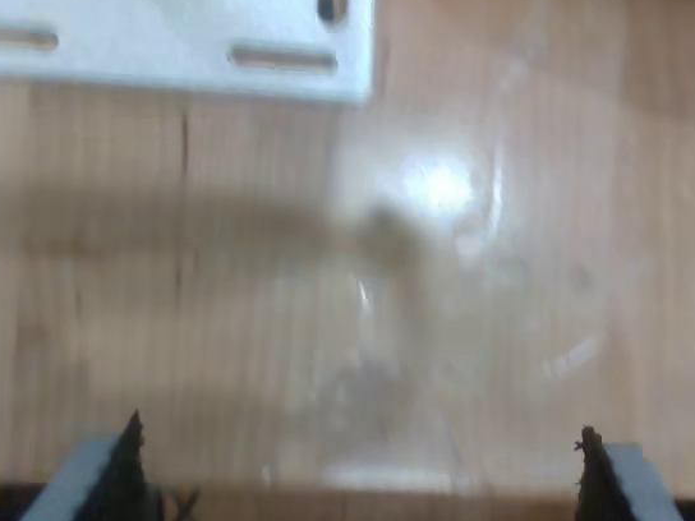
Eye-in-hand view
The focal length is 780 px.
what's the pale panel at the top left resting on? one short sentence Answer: It is resting on a shiny wooden surface.
Tell me how far into the scene the white slotted plate at (166, 28) sits, measured from the camera. Report lengths in cm. Answer: 22.0
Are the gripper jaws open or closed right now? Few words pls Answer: open
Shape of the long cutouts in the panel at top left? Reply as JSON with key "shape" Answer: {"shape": "elongated slot with rounded ends"}
I'd like the distance from the camera to the spot at pixel (124, 263). Report lengths in cm. Answer: 22.4
